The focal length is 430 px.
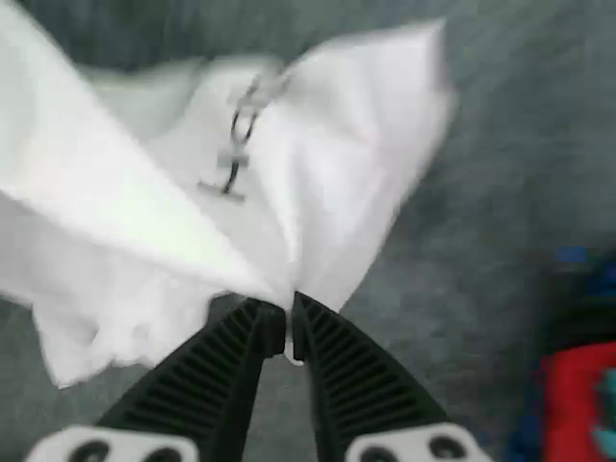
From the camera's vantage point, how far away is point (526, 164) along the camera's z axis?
0.770 ft

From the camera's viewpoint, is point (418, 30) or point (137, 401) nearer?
point (137, 401)

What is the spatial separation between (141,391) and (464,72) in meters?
0.20

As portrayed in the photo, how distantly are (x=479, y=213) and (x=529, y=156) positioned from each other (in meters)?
0.04

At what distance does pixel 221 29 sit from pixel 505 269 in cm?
19.6

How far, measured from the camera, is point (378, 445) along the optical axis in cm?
7.5

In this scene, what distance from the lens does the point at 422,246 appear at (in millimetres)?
241

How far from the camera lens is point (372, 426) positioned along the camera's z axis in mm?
82

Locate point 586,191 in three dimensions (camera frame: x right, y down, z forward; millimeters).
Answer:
(150, -23, 243)

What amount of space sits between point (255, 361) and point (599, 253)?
23.2cm

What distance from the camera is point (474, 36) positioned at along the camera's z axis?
0.21m

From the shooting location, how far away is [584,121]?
0.23 m

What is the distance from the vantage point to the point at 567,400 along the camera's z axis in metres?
0.21

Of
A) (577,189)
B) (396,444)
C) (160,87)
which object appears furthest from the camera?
(577,189)

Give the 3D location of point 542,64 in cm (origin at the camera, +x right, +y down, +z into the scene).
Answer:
(11.4, -8.5, 22.0)

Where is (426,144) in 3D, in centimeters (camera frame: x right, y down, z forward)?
(5.6, -4.4, 22.1)

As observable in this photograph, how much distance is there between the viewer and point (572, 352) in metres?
0.22

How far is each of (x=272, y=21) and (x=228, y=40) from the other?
0.02 metres

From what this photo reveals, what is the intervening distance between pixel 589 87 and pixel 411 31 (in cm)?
10.0

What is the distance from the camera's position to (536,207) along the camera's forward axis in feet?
0.79

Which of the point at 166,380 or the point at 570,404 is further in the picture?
the point at 570,404

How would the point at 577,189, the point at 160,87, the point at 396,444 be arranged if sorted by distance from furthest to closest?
the point at 577,189 → the point at 160,87 → the point at 396,444

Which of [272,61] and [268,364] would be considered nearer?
[272,61]
